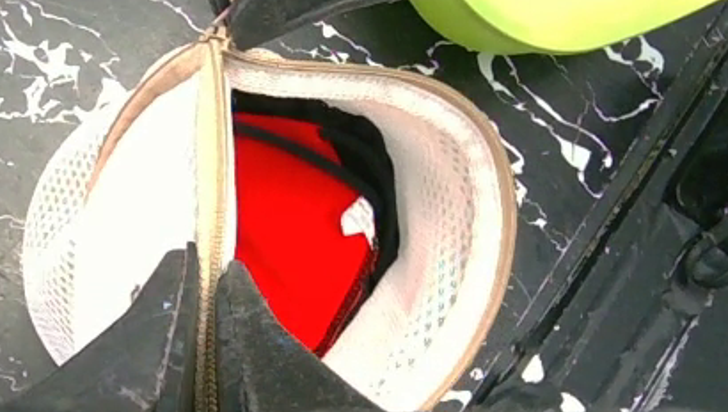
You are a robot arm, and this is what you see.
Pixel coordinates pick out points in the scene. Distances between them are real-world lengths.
- Judging from the image, how far is the spot at (560,66) from the spot at (308,309)? Answer in a sentence.
- The spot at (560,66) and the spot at (308,309) sit about 248 mm from each other.
- Judging from the image, how far is the spot at (407,142) from the spot at (277,276)? Answer in a sentence.
- The spot at (407,142) and the spot at (277,276) sit about 76 mm from each other.
- Judging from the image, how far is the spot at (297,208) from the spot at (455,187)? Answer in a sentence.
- The spot at (297,208) and the spot at (455,187) sit about 69 mm from each other.
- the depth at the spot at (308,309)? Answer in a sentence.
- The distance from the camera to the spot at (308,309) is 289 mm.
- what depth is the spot at (297,208) at
Answer in a sentence.
- The estimated depth of the spot at (297,208) from the camera is 287 mm.
- From where the camera stands, is the spot at (638,22) or the spot at (407,142) closer? Answer in a sentence.
- Of the spot at (638,22) and the spot at (407,142), nearest the camera position is the spot at (407,142).
- the depth at the spot at (560,66)? Answer in a sentence.
- In this image, the depth of the spot at (560,66) is roughly 463 mm.
